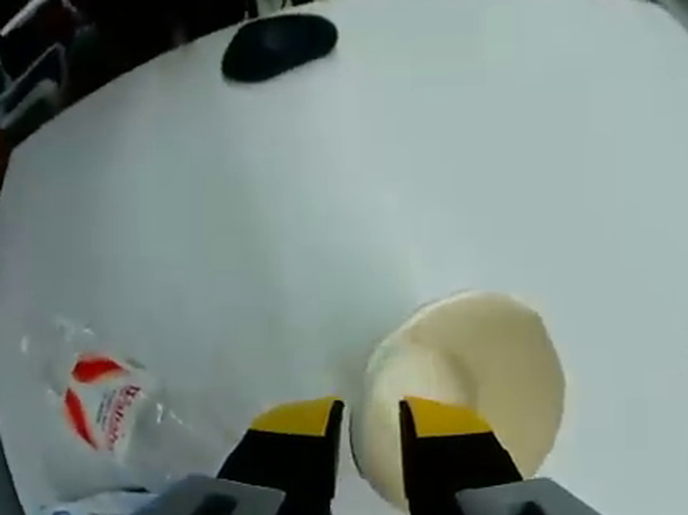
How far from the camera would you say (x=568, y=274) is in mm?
183

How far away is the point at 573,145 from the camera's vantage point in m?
0.218

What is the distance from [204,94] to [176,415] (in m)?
0.244

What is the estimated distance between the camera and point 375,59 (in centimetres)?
25.7

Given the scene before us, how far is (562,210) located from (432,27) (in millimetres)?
216

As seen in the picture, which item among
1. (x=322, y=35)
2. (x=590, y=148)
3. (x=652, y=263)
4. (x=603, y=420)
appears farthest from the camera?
(x=322, y=35)

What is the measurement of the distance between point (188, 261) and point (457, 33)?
0.305 m

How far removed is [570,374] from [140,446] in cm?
22.2

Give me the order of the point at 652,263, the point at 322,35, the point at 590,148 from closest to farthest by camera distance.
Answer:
the point at 652,263
the point at 590,148
the point at 322,35

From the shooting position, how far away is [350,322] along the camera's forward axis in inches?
7.19

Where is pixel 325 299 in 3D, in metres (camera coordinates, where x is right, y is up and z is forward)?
(-0.010, -0.023, 0.188)

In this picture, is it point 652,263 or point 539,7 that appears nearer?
point 652,263

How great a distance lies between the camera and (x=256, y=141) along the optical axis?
0.756 ft

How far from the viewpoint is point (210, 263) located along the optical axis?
199 millimetres

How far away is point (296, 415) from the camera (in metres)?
0.092

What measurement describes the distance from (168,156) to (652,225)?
37.8 cm

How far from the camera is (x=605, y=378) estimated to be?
0.519 feet

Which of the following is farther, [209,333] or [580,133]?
[580,133]

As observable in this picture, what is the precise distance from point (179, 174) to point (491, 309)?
219mm

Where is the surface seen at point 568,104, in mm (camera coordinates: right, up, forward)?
(194, 130, 234)

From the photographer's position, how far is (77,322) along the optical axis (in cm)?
18.9

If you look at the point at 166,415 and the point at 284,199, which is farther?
the point at 284,199

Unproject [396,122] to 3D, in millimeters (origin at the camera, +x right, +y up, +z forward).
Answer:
(37, 95, 230)
